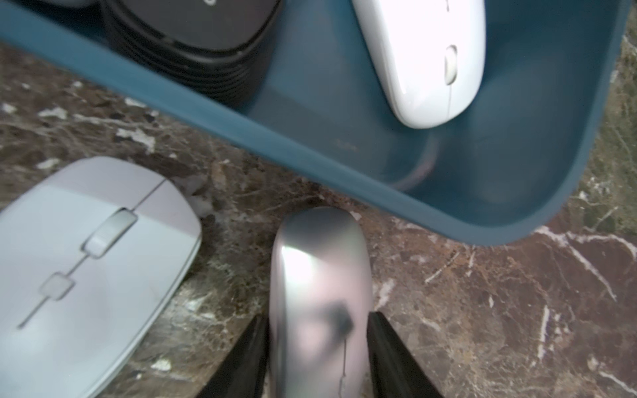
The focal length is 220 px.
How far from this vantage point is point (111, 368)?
0.08m

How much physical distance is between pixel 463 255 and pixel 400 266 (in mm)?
50

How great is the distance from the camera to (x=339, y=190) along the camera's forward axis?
0.06 m

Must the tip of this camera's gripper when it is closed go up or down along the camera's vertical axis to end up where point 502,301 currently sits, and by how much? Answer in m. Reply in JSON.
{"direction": "down", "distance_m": 0.019}

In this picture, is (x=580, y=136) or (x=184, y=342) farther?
(x=184, y=342)

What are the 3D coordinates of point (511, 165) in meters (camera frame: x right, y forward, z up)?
(0.085, 0.097, 0.014)

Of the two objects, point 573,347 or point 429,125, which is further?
point 573,347

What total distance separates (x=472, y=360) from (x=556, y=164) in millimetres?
142

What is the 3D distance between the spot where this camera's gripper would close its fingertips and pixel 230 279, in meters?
0.05

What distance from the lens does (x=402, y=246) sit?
0.454 ft

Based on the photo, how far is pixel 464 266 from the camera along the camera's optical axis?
15.2 centimetres

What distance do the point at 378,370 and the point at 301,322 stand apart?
0.03 meters

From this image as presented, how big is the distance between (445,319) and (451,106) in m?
0.13

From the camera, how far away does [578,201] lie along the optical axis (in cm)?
18.2

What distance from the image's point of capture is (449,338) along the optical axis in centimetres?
15.1

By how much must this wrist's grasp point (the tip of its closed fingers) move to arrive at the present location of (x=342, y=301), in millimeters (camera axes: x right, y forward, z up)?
(11, 1, 10)

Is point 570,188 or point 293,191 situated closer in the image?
point 570,188

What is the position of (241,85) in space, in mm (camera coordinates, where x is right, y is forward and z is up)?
(-31, 92, 44)

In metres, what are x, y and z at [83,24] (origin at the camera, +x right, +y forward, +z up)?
(-0.097, 0.093, 0.068)

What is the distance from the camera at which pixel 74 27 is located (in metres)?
0.09

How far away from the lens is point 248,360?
0.224 ft

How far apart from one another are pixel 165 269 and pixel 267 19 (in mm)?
98

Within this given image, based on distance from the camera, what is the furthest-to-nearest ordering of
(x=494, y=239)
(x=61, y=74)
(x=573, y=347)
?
1. (x=573, y=347)
2. (x=61, y=74)
3. (x=494, y=239)

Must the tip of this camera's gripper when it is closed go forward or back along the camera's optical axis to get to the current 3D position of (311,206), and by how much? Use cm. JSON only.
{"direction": "forward", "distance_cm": 2.6}

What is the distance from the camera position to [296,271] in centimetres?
9.3

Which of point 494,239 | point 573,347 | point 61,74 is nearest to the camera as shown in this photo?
point 494,239
